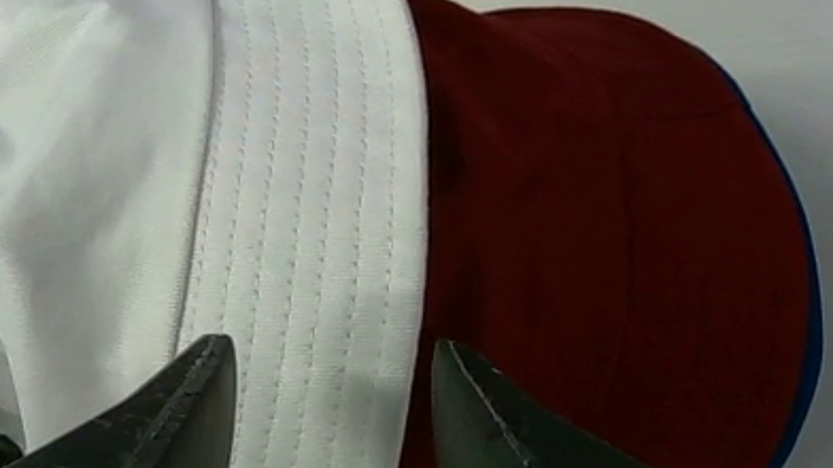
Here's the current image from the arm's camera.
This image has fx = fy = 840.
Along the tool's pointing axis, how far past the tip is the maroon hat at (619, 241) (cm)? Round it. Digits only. 4
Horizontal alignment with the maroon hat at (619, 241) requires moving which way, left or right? right
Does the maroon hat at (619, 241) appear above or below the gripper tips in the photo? above
